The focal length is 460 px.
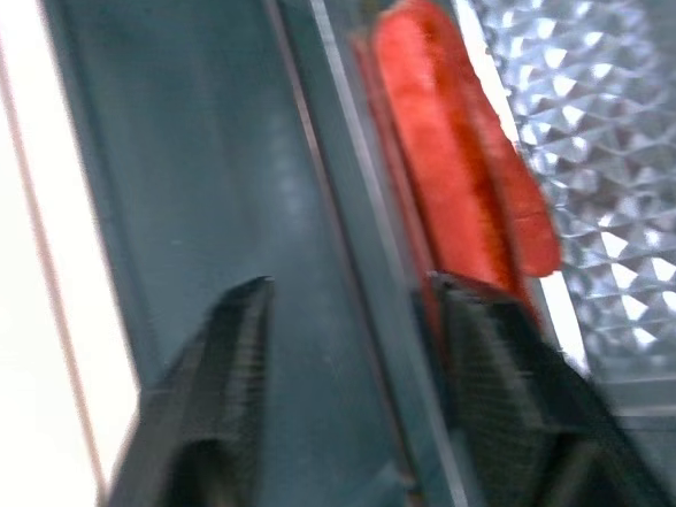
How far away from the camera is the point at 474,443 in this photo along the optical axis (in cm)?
8.1

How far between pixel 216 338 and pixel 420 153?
0.07 meters

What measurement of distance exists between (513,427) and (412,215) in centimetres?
5.5

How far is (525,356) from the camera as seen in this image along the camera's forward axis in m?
0.07

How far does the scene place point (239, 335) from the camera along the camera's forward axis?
0.235ft

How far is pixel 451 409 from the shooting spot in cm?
9.2

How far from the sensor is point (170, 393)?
0.212ft

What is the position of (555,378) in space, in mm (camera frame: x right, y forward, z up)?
(31, 65, -18)

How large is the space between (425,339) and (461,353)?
0.46 inches

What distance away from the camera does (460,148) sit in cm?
11.1

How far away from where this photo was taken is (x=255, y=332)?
7.2 cm

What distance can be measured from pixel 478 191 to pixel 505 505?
0.220 feet

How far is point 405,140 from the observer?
11.0 cm

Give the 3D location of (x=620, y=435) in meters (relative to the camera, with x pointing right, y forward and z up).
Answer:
(0.037, 0.060, -0.024)

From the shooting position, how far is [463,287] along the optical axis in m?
0.09

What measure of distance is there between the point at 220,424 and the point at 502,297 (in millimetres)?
52

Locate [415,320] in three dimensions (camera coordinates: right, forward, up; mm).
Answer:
(16, 95, -14)

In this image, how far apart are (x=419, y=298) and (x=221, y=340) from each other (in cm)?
4.5
